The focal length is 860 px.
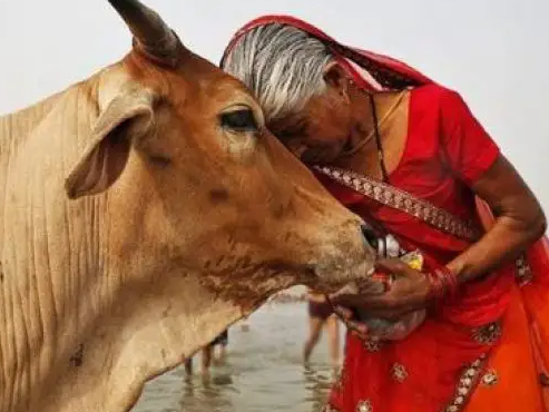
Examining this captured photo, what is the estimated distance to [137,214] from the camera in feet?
7.83

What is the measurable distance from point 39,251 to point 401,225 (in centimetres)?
116

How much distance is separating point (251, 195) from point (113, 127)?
49cm

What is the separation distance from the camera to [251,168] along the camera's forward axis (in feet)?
8.14

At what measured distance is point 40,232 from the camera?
2324mm

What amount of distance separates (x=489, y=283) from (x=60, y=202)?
55.0 inches

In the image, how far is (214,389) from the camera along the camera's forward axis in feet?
35.9

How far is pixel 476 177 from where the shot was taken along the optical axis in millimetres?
2740

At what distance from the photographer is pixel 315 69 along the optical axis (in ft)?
9.12

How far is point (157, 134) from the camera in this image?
7.81ft

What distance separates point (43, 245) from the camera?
2328 mm

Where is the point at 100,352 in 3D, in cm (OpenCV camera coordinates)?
(-49, 41, 242)

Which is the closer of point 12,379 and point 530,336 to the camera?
point 12,379

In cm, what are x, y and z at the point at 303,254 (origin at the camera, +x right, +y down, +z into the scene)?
(8, 14, 254)

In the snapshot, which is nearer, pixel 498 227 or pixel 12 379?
pixel 12 379

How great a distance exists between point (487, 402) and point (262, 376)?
32.0 feet

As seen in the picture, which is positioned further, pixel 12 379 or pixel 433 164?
pixel 433 164

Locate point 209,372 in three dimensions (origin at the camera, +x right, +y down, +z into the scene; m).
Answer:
(-0.95, 2.46, 12.72)

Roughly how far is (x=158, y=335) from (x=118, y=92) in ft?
2.30

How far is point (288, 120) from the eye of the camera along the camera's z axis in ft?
9.13

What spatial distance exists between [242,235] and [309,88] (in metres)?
0.57
